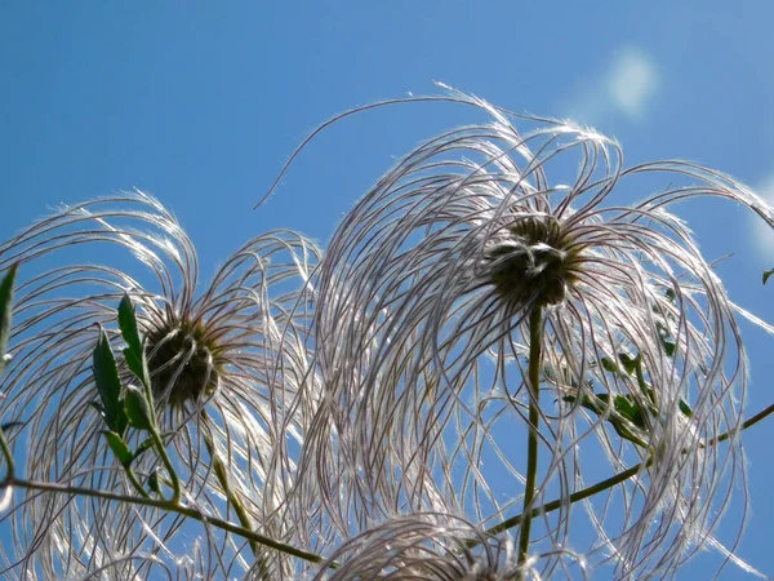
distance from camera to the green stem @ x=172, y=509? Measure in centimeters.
Roughly 25.6 cm.
